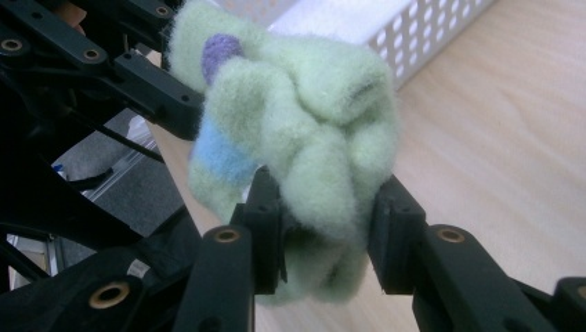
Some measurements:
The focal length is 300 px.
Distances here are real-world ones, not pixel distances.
[request] How far do you reckon pixel x=126, y=201 is from pixel x=442, y=20? A rough figure will do.
[reply] 138 cm
[request] distance between pixel x=118, y=213 and pixel x=271, y=157? A rough figure will do.
[reply] 142 cm
[request] Pixel x=300, y=22 or pixel x=310, y=147, which one's closer?
[reply] pixel x=310, y=147
[request] Would you say pixel x=271, y=157 or pixel x=442, y=20 is farther from the camera?
[reply] pixel x=442, y=20
[request] depth of pixel x=118, y=213
A rough figure will do.
[reply] 128 cm
[request] Which lies at the greater depth: pixel x=126, y=201 or pixel x=264, y=112?
[reply] pixel x=126, y=201
